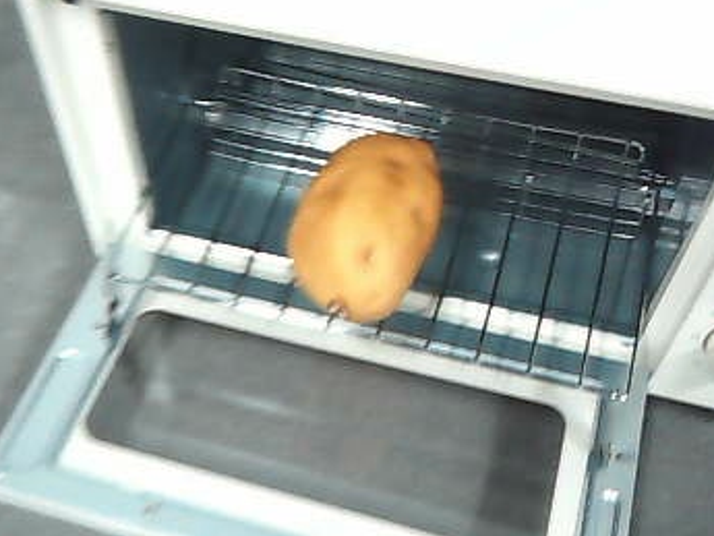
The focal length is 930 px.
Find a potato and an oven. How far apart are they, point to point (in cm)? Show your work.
Potato: at (371, 210), depth ≈ 39.3 cm
Oven: at (655, 230), depth ≈ 48.8 cm
Difference across the image ≈ 15.9 cm
Depth difference = 48.8 − 39.3 = 9.5 cm
Distance = √(difference across the image² + depth difference²) = √(15.9² + 9.5²) = 18.5 cm
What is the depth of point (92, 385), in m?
0.466
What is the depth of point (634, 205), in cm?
50.9
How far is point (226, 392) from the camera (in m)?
0.508
